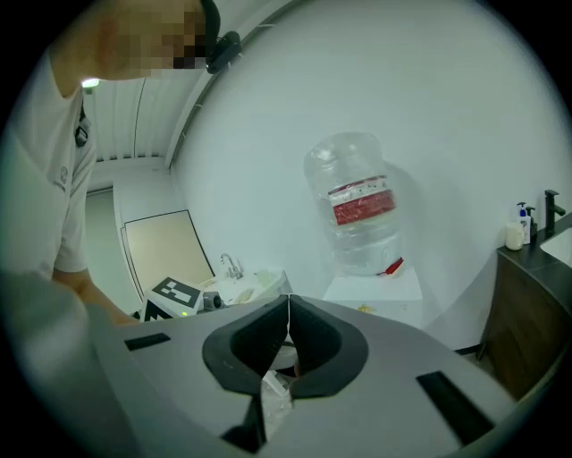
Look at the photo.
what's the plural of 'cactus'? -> It's 'cacti', though 'cactuses' is also accepted.
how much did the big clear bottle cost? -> Can't tell from the photo.
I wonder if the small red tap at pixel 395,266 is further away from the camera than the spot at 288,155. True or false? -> False
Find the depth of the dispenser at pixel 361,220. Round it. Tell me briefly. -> About 13 inches.
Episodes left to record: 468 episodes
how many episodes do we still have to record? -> There are 468 episodes left to record.
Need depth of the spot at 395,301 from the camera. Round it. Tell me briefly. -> Looks like 10 inches.
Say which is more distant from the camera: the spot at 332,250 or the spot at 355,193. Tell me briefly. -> The spot at 332,250 is further away.
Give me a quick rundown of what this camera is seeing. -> It's a wide fisheye view of a white-walled room, with dark gripper jaws in the foreground. A person in a white top and dark cap leans in on the left. Further back there's a sink area, a big clear bottle on a white stand, and a dark counter on the right.
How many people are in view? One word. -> One
